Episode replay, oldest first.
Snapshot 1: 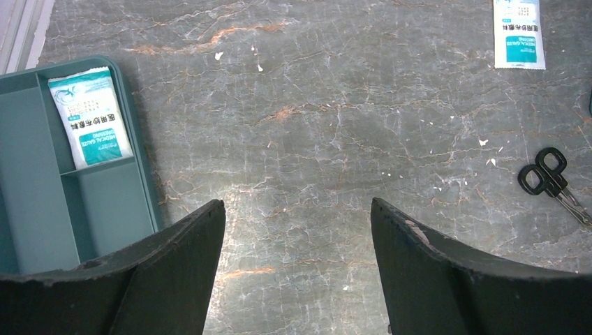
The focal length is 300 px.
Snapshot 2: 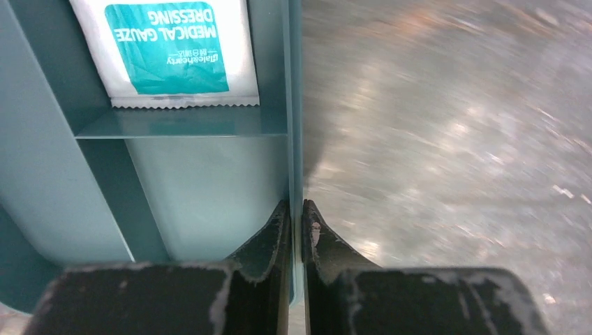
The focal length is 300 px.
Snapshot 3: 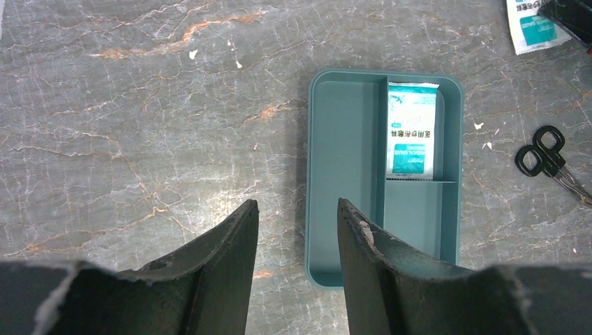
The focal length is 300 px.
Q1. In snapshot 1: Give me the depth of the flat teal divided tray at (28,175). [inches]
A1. 12.2 inches.

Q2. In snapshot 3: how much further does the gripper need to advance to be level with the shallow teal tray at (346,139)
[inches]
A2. 5.7 inches.

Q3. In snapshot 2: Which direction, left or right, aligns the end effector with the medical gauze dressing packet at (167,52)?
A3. Left.

